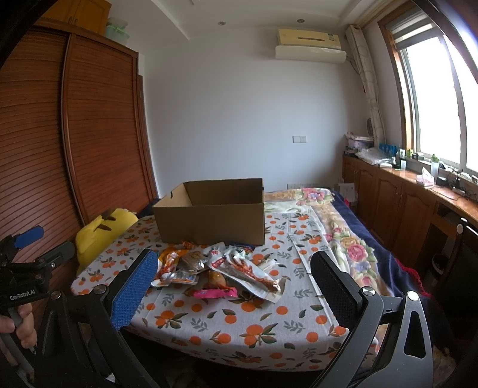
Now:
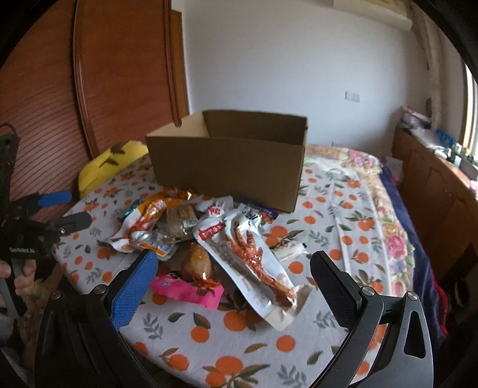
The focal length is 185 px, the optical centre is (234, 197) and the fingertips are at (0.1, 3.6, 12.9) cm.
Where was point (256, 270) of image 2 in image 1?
[251, 276]
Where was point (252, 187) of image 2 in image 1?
[234, 234]
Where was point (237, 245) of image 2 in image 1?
[237, 266]
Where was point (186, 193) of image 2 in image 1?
[191, 244]
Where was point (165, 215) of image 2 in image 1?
[181, 260]
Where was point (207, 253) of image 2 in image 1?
[221, 273]
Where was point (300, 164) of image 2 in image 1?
[262, 215]
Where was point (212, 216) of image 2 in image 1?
[214, 255]
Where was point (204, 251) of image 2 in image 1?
[218, 272]
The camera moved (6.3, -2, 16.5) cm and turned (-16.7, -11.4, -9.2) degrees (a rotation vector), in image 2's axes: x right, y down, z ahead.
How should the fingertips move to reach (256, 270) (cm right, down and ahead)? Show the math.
Match in image 1: (251, 276)
Lens distortion: too large to triangulate
Depth by eye ≈ 19.8 cm
Right of the camera ≈ 2.5 cm
Down from the camera ≈ 8.4 cm
From the fingertips = (right, down, depth) − fingertips = (2.5, 8.4, 19.8) − (0.1, 3.6, 12.9) = (2.4, 4.8, 6.9) cm
Would closing now pinch that exact spot? no
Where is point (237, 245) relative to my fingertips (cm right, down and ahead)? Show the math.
Match in image 1: (237, 266)
Lens distortion: too large to triangulate
Depth by eye ≈ 22.1 cm
Right of the camera ≈ 0.4 cm
Down from the camera ≈ 5.9 cm
From the fingertips = (right, down, depth) − fingertips = (0.4, 5.9, 22.1) − (0.1, 3.6, 12.9) = (0.3, 2.3, 9.2) cm
Would closing now pinch that exact spot? no
